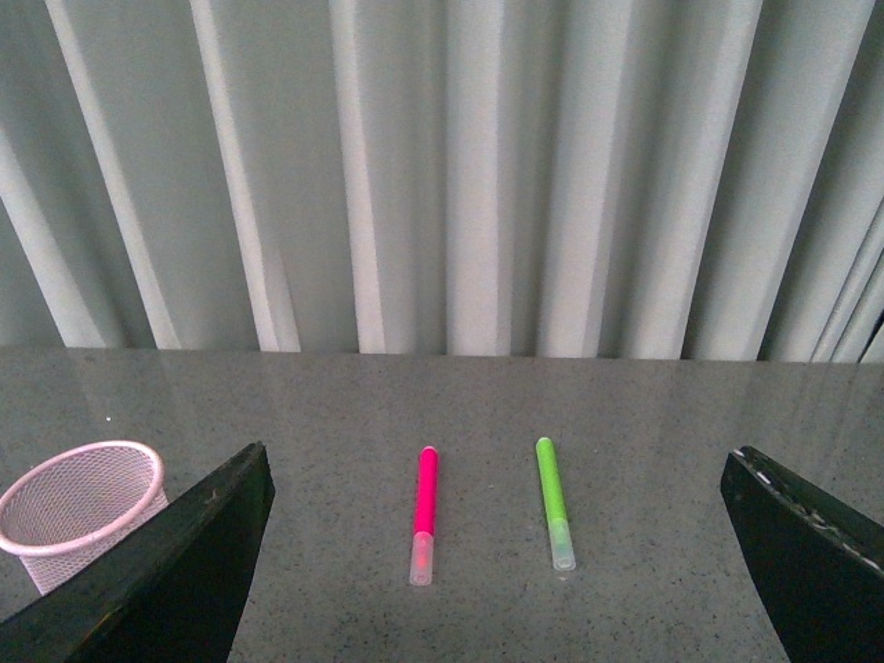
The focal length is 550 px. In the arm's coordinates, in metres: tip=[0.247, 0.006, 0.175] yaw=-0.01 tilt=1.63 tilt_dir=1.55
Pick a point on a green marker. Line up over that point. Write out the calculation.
Green marker: pixel (553, 499)
Going straight down, the gripper lands: below the picture
Error right in the picture: about 0.073 m
Error up in the picture: about 0.252 m
Picture right, in the arm's axes = (cos(yaw), sin(yaw)) = (cos(-0.01), sin(-0.01)) = (1.000, -0.010)
Picture up, in the arm's axes = (-sin(yaw), cos(yaw)) = (0.010, 1.000)
Move = error right * picture right + error up * picture up = 0.073 * (1.000, -0.010) + 0.252 * (0.010, 1.000) = (0.076, 0.251) m
Goal = tip + move = (0.247, 0.006) + (0.076, 0.251) = (0.323, 0.257) m
Distance to move = sqrt(0.076^2 + 0.251^2) = 0.262 m
Lined up to begin with (within 0.02 m)? 0.262 >= 0.02, so no
